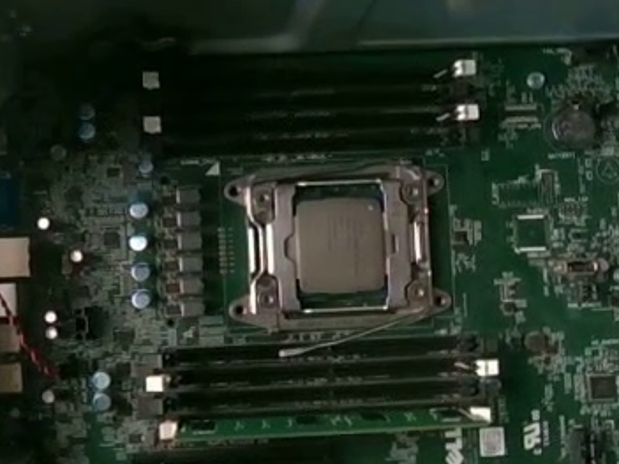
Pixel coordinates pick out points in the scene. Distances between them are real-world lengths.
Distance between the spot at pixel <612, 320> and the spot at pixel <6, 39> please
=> 29.9 centimeters
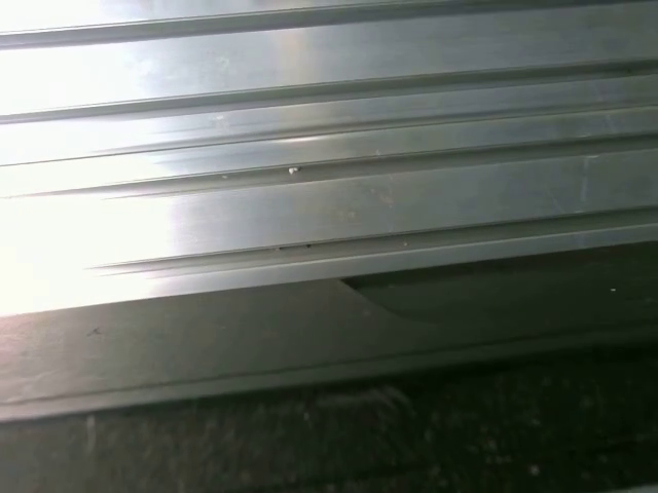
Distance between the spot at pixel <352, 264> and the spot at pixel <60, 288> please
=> 15.8 centimeters
